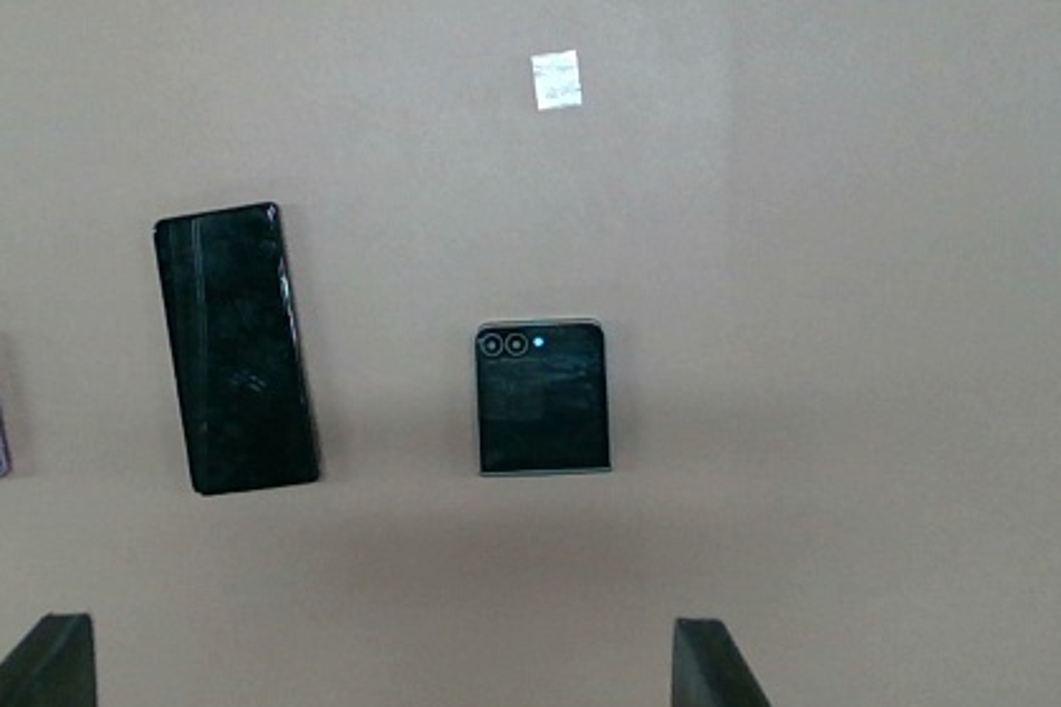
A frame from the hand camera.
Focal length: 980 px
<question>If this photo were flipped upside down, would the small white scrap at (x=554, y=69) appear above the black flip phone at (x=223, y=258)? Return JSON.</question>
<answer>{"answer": "no"}</answer>
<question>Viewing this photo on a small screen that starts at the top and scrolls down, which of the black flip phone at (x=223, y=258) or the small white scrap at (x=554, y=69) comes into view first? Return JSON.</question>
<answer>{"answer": "the small white scrap"}</answer>
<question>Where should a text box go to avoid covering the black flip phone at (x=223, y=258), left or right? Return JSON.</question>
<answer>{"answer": "right"}</answer>
